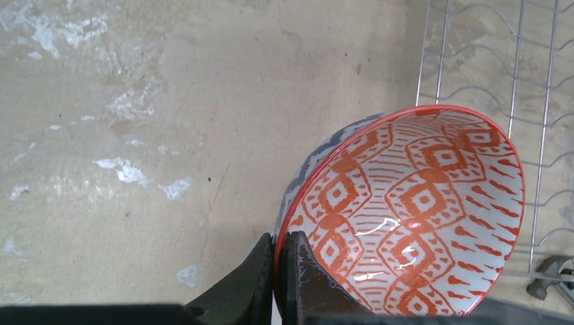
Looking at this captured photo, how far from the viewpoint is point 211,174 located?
0.301 m

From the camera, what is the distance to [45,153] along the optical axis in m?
0.272

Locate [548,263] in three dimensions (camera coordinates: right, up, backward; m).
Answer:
(0.285, -0.109, -0.376)

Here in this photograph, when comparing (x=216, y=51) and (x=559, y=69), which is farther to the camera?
(x=559, y=69)

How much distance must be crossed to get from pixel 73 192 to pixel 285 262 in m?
0.225

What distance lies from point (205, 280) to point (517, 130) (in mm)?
354

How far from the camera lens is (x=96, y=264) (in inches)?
10.85

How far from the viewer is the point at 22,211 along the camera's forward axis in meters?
0.266

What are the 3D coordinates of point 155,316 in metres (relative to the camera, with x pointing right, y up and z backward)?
(-0.013, -0.015, -0.035)

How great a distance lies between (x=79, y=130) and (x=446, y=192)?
25.7 cm

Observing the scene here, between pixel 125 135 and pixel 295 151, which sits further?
pixel 295 151

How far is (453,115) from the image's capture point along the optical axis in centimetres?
14.2

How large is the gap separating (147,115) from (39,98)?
73 millimetres

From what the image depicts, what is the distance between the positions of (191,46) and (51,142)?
12.7cm

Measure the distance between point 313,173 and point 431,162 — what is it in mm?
74

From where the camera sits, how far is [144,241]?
0.285m

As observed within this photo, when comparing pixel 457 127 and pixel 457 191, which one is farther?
pixel 457 191

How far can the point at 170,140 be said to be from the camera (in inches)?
11.58

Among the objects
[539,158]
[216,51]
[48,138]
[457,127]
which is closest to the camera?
[457,127]

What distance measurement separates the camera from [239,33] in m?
0.313

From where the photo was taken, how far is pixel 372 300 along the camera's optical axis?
0.595 ft

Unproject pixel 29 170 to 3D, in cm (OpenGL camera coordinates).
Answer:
(-18.4, -0.6, -26.9)

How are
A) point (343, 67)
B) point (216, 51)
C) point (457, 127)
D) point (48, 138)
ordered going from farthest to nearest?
point (343, 67) > point (216, 51) > point (48, 138) > point (457, 127)
